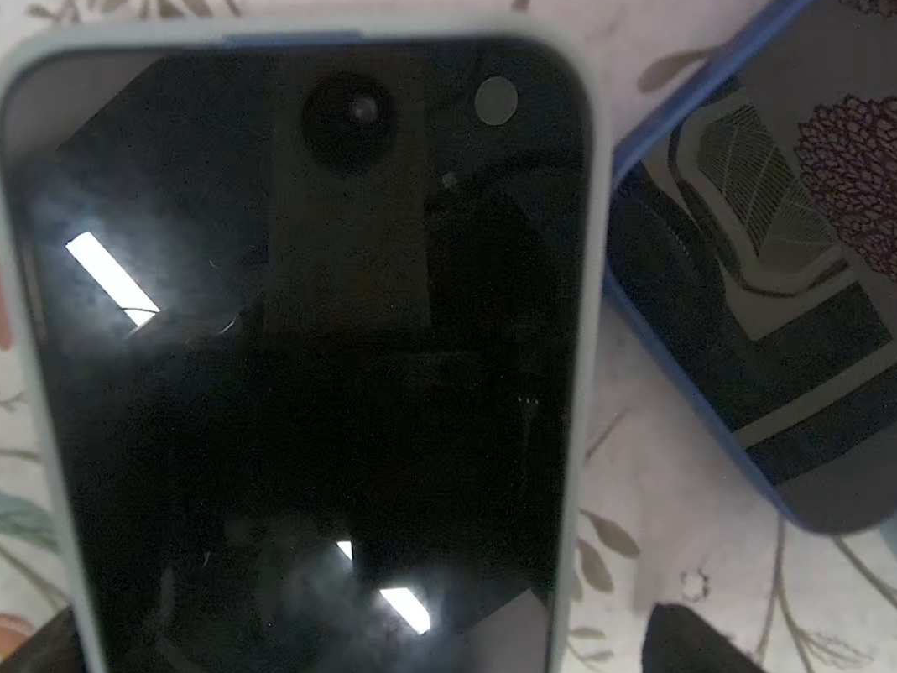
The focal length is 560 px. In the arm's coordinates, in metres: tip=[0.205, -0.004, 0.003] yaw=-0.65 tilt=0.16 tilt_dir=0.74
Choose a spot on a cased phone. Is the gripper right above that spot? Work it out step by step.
Cased phone: pixel (299, 383)
Where the gripper would land: (371, 641)
Offset right in the picture ≈ -0.011 m
Offset up in the picture ≈ 0.046 m
Picture right, in the arm's axes = (cos(yaw), sin(yaw)) = (cos(-0.65), sin(-0.65)) = (0.796, -0.605)
Picture up, in the arm's axes = (-sin(yaw), cos(yaw)) = (0.605, 0.796)
Move = offset right × picture right + offset up × picture up = -0.011 × (0.796, -0.605) + 0.046 × (0.605, 0.796) = (0.019, 0.043) m
New position = tip + move = (0.205, -0.004) + (0.019, 0.043) = (0.224, 0.039) m
Distance to move = √(0.019² + 0.043²) = 0.047 m
Lined up (within 0.02 m)? 0.047 ≥ 0.02, so no
